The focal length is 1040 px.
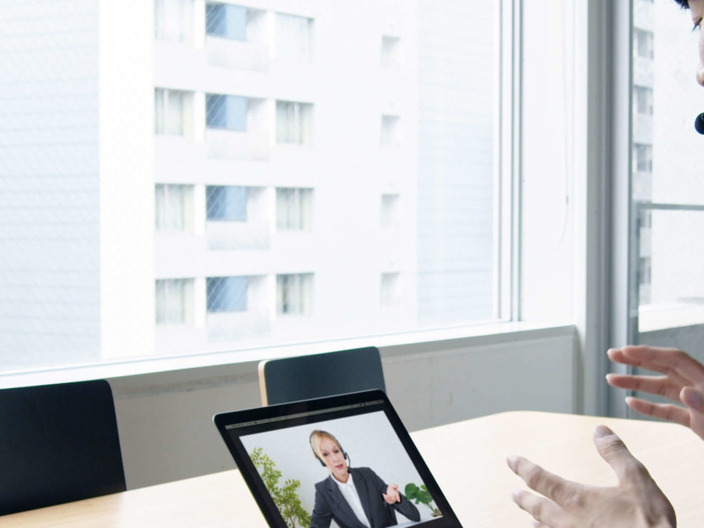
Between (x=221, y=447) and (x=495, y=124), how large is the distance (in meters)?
2.11

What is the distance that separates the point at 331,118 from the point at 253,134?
37 cm

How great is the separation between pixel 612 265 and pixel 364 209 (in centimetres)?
121

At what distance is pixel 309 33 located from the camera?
11.6 feet

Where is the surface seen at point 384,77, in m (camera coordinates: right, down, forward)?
(0.12, -0.68, 3.83)

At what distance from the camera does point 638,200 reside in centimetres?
428

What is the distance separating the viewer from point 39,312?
108 inches

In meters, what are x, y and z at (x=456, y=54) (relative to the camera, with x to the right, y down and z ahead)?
(0.42, -0.84, 4.15)

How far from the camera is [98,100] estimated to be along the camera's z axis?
2.91 metres

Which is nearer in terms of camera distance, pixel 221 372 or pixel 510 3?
pixel 221 372

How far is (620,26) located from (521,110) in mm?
526

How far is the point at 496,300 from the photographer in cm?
432

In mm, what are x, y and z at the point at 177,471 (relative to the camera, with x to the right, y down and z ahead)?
(-454, 540, 2721)

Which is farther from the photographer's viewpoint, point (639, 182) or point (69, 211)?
point (639, 182)

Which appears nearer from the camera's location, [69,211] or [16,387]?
[16,387]

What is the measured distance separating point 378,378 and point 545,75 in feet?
7.15

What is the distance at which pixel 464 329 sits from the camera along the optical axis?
4.03 m

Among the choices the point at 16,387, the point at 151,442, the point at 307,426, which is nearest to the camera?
the point at 307,426

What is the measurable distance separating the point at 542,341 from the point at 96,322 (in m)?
1.90

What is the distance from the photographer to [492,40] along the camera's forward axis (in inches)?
170

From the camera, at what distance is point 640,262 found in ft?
14.0

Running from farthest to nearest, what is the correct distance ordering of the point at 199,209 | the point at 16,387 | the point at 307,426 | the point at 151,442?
the point at 199,209 > the point at 151,442 > the point at 16,387 > the point at 307,426

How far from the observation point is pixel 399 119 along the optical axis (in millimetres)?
3884
